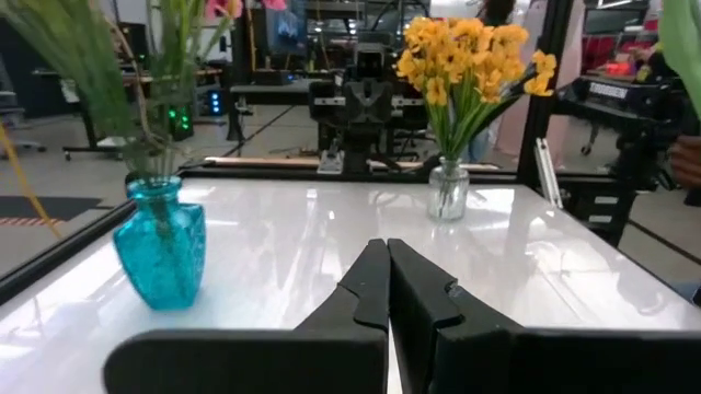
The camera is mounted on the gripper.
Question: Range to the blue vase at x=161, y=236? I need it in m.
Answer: 0.333 meters

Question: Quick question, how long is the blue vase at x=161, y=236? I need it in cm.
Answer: 12.8 centimeters

